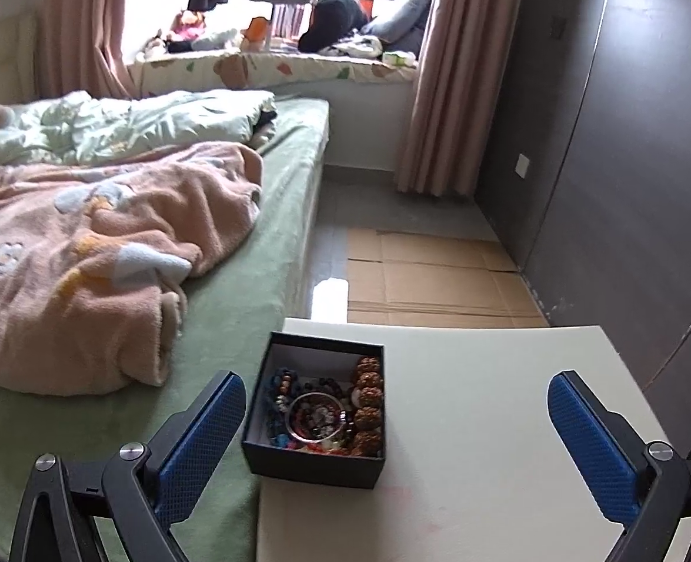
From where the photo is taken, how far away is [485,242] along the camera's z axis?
4.978ft

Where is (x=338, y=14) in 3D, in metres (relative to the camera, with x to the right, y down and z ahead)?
(-0.091, -1.448, 1.595)

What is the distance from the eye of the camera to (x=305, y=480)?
26.2 centimetres

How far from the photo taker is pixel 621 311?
2.436ft

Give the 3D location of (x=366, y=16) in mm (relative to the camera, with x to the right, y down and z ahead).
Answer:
(70, -1616, 1796)

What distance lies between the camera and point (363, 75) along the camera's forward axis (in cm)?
152.3

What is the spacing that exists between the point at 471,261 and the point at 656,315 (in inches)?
32.00

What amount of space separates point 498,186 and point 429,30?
0.807 m

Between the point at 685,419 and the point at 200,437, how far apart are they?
0.887 m

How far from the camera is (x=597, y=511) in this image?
227 mm

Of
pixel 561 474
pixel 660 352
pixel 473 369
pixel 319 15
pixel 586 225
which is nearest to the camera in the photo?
pixel 561 474

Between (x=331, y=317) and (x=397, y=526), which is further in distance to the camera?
(x=331, y=317)

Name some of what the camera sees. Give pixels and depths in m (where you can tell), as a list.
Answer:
- bed (251,282): 0.470 m
- pink blanket (69,259)
- white table (480,447): 0.300 m
- silver bangle (317,416)
- small black open box (317,465): 0.240 m
- dark wardrobe wall (686,165): 0.507 m

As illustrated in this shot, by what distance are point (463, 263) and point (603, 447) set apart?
1.366 m

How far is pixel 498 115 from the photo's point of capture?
60.88 inches

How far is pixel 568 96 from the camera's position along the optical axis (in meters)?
0.968

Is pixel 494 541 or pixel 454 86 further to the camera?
pixel 454 86

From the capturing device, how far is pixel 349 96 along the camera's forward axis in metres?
1.595
